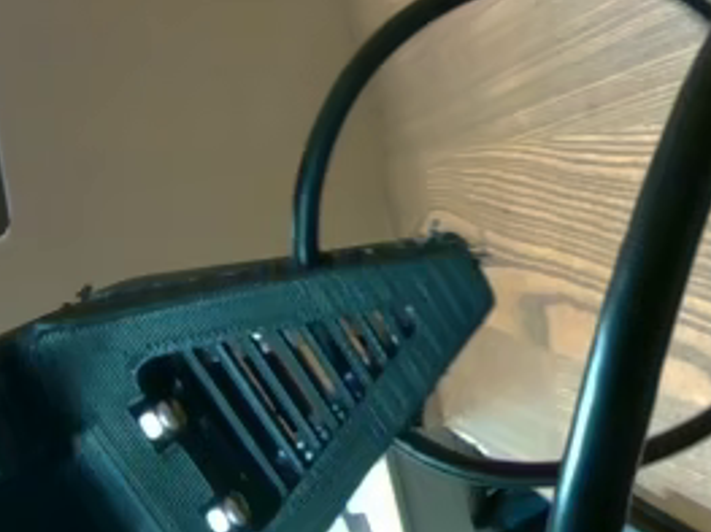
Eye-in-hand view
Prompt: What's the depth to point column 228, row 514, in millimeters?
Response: I'd say 160 mm.

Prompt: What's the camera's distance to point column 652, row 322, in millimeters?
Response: About 67 mm from the camera.

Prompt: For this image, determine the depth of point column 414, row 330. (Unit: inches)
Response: I'd say 6 in.

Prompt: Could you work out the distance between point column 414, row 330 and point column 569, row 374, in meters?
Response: Around 0.46 m, point to point.

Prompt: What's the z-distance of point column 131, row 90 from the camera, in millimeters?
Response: It's 869 mm away.

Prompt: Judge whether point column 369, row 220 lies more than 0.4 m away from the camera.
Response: Yep.

